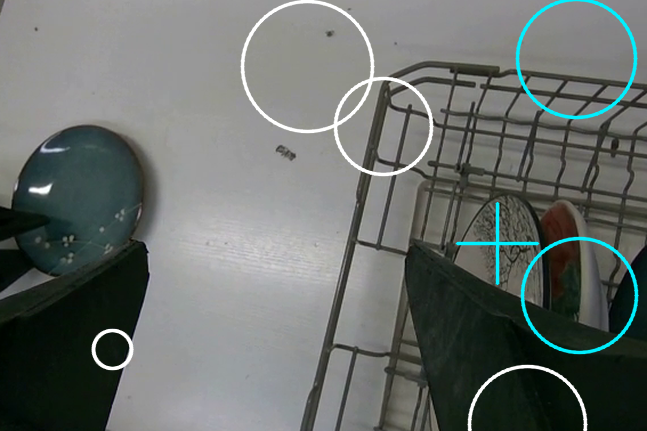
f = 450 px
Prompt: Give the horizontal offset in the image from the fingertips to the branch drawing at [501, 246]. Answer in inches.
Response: Centering the tool tip on the branch drawing at [501, 246] calls for a sideways translation of 6.8 inches right.

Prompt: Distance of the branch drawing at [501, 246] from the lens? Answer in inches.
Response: The camera depth at the branch drawing at [501, 246] is 14.0 inches.

